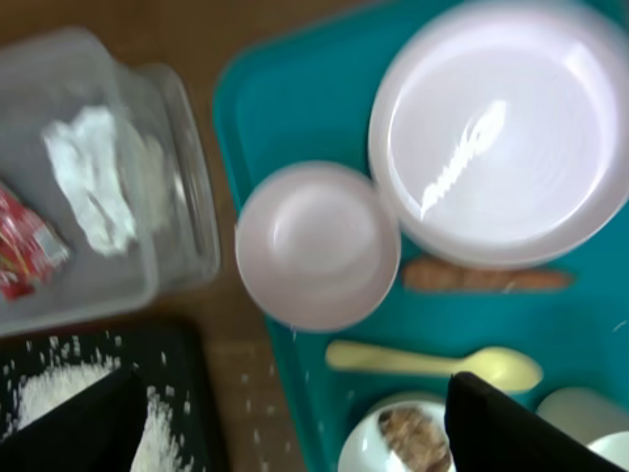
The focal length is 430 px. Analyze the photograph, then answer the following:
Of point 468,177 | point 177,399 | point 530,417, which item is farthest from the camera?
point 177,399

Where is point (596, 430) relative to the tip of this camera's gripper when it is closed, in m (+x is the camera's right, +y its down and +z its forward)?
(0.174, 0.082, 0.164)

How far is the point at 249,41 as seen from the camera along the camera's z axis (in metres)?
0.35

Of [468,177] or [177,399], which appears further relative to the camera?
[177,399]

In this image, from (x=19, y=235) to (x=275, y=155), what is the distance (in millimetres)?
256

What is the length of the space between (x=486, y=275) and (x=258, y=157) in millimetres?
201

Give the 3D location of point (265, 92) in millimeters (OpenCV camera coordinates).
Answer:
(-41, -119, 351)

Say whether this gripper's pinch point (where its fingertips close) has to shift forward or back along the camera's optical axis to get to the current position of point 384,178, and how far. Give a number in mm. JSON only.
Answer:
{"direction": "forward", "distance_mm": 230}

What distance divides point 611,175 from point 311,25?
24.5 cm

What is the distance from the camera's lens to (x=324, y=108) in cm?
34.4

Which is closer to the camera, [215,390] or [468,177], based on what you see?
[468,177]

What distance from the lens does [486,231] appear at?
1.073 feet

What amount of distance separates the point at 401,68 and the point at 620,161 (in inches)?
6.54

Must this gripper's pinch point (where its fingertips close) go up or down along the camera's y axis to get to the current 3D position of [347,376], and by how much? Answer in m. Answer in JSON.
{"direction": "down", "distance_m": 0.084}

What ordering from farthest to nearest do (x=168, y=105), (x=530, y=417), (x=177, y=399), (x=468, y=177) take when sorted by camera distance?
(x=177, y=399) → (x=168, y=105) → (x=468, y=177) → (x=530, y=417)

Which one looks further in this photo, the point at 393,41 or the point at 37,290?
the point at 37,290

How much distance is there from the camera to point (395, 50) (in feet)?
1.09

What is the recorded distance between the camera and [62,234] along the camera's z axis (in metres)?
0.39

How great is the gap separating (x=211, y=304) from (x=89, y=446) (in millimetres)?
312

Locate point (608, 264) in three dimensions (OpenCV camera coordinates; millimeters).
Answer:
(216, 21, 320)

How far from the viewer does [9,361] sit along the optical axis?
41.4 centimetres

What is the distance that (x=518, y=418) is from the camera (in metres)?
0.07

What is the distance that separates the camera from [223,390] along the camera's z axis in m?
0.38

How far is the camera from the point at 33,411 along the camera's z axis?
1.354ft

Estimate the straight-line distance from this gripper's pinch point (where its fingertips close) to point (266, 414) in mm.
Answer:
311

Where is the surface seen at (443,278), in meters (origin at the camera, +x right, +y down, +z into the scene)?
(0.094, 0.031, 0.315)

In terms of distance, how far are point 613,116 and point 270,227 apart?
0.26 metres
